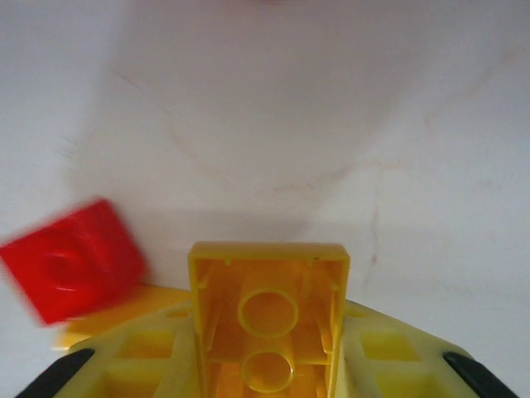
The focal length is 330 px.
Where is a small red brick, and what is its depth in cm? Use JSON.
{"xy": [73, 259], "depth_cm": 10.0}
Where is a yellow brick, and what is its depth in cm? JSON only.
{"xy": [269, 311], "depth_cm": 7.5}
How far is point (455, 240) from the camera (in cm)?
11.4
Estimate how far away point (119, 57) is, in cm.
10.4
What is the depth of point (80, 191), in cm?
11.7
